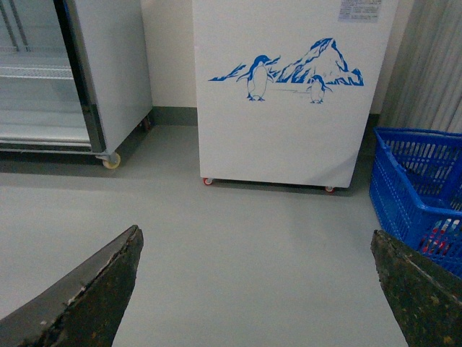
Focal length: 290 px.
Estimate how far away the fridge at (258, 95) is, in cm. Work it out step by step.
True span ~ 50.0 cm
Endpoints: (197, 95), (373, 95)
Apparent span = 373 - 197 = 176 px
Depth = focal length * true span / apparent span = 290 * 50.0 / 176 = 82.4 cm
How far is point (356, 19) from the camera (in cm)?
70.8
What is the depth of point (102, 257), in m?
0.079
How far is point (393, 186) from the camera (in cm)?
75.4
